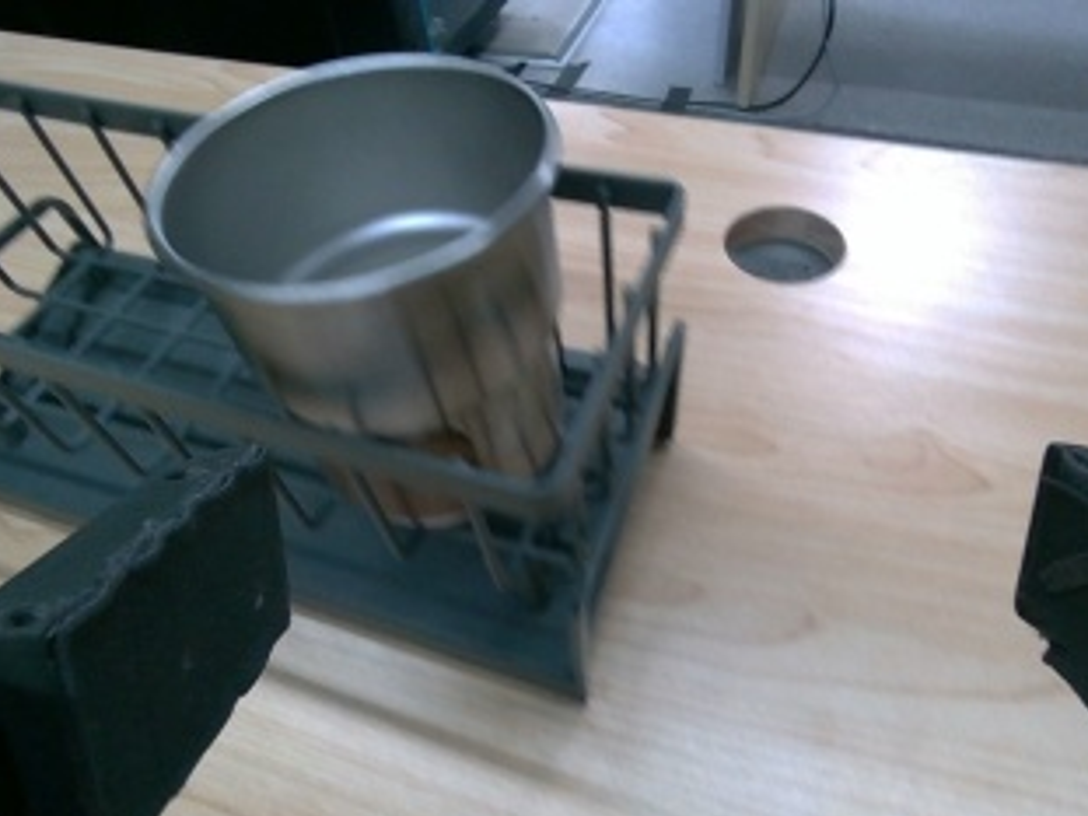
1. Does the shiny steel cup measure wider than 10 centimetres across?
no
